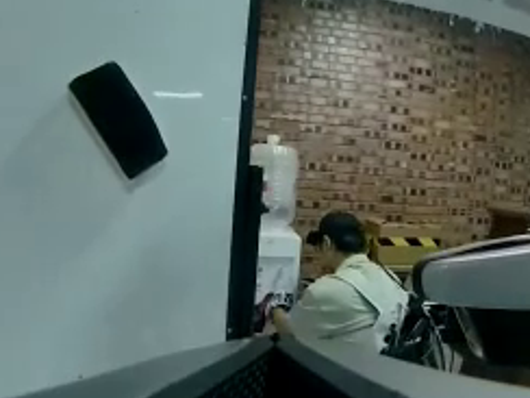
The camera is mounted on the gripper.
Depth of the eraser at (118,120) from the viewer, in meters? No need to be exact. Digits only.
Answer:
0.30
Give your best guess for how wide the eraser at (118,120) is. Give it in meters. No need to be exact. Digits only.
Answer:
0.06
